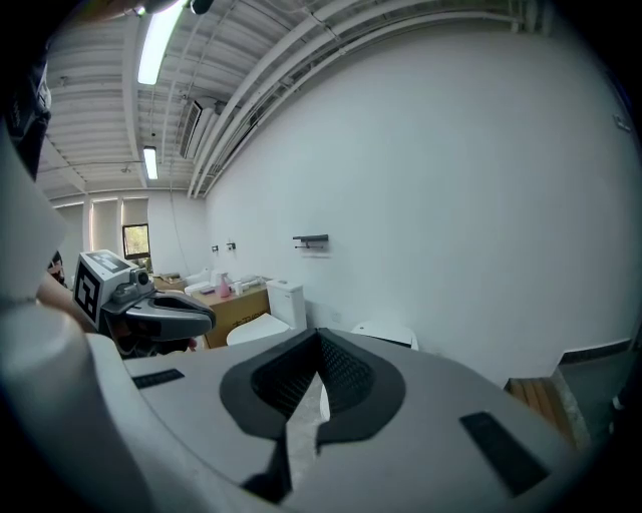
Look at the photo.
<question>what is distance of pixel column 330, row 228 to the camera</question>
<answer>108.8 cm</answer>
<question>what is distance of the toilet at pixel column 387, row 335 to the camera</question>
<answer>72.7 cm</answer>
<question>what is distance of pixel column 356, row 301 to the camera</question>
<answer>101.3 cm</answer>
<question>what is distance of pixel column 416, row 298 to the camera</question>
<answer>75.7 cm</answer>
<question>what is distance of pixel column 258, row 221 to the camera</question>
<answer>172.0 cm</answer>
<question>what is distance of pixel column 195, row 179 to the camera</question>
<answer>246.0 cm</answer>
